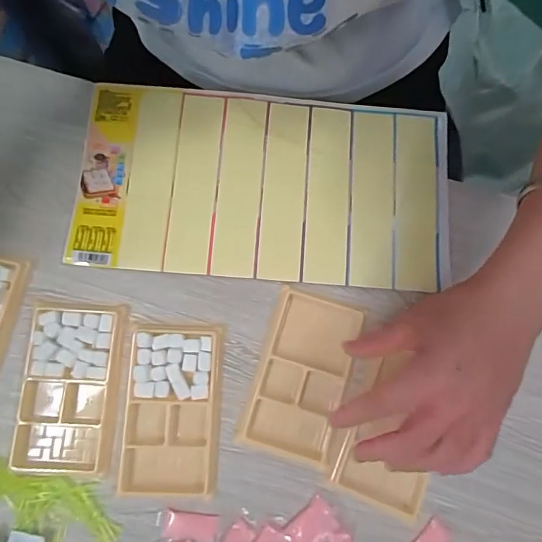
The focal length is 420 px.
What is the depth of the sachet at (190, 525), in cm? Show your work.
Edge pixels: (162, 522), (218, 530)
Real size ≈ 4.5 cm
Size in pixels = √((218 − 162)² + (530 − 522)²) = 57 px
Distance from the camera = focal length × real size / size in pixels = 420 × 4.5 / 57 = 33.2 cm
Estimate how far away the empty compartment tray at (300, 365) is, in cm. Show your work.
Edge pixels: (324, 298), (279, 454)
Real size ≈ 13.5 cm
Size in pixels = √((324 − 279)² + (454 − 298)²) = 162 px
Distance from the camera = focal length × real size / size in pixels = 420 × 13.5 / 162 = 35.0 cm
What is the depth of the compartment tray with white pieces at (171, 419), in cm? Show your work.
Edge pixels: (177, 323), (165, 495)
Real size ≈ 13.9 cm
Size in pixels = √((177 − 165)² + (495 − 323)²) = 172 px
Distance from the camera = focal length × real size / size in pixels = 420 × 13.9 / 172 = 33.9 cm
